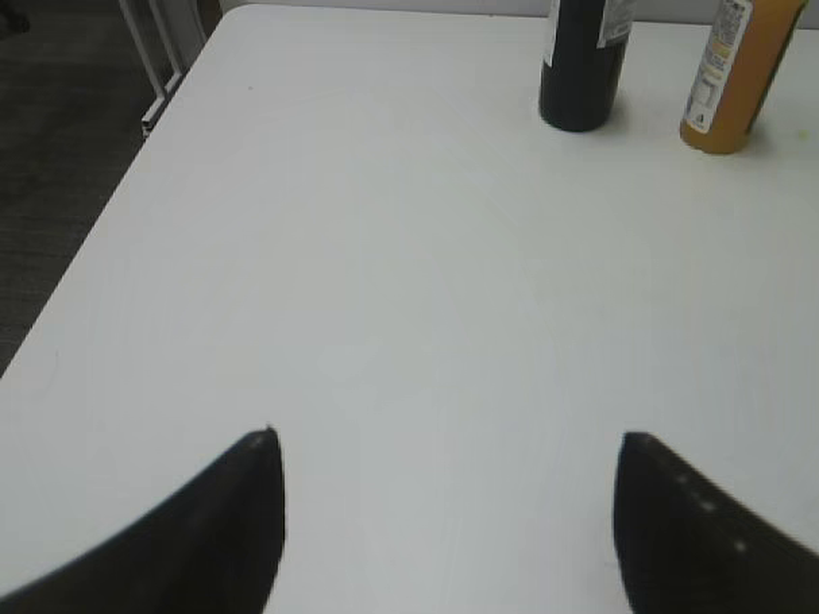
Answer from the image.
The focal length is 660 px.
Operator: Would the gripper still be short of the bottle at (x=750, y=34) after advancing 80cm in the direction it points? (yes/no)
Robot: No
Operator: how much to move the arm left or right and up or down so it lines up with the bottle at (x=750, y=34)
Tell me briefly.
Robot: 20.5cm to the right and 8.2cm up, then it's aligned.
